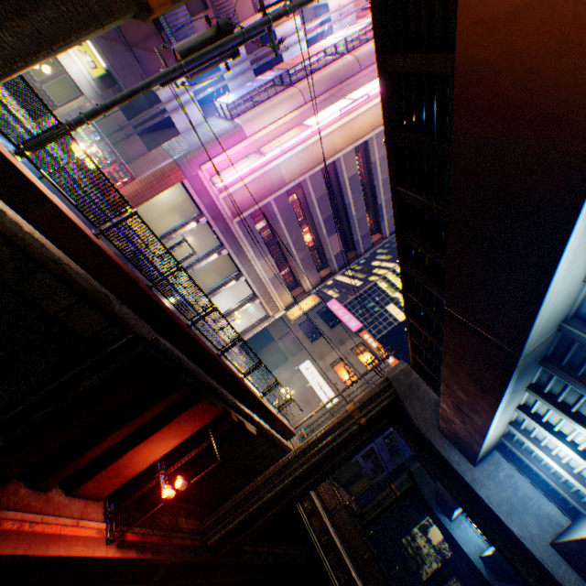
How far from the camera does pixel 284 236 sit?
23234mm

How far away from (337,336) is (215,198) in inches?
895

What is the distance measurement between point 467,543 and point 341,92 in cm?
4372

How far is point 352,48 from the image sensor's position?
1966cm

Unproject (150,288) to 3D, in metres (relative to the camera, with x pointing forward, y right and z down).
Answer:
(9.70, -4.71, -0.14)

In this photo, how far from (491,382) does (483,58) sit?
7939 millimetres

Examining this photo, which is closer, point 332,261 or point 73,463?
point 73,463

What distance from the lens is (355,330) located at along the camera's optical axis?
1384 inches

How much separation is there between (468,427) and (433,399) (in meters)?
4.63

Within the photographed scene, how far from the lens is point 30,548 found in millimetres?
8805

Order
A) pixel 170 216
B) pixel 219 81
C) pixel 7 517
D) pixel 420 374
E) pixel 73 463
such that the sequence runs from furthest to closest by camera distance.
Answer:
pixel 170 216 > pixel 219 81 > pixel 420 374 > pixel 73 463 > pixel 7 517

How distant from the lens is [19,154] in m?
6.60

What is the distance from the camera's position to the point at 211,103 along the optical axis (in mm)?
24469

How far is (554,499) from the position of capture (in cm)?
1238

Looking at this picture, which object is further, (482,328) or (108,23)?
(482,328)

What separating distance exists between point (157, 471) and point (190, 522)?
595 centimetres

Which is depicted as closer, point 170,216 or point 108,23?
point 108,23

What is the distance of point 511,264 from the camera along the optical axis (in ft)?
17.8

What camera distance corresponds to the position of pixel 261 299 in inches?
1017

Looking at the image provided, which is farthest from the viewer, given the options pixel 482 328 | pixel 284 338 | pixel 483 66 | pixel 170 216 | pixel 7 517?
pixel 284 338

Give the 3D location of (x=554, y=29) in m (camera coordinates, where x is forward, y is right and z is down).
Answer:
(3.17, 2.83, -2.85)

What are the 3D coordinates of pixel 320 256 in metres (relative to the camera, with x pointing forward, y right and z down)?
(28.30, 2.61, -3.49)

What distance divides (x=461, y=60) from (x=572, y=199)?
245 cm
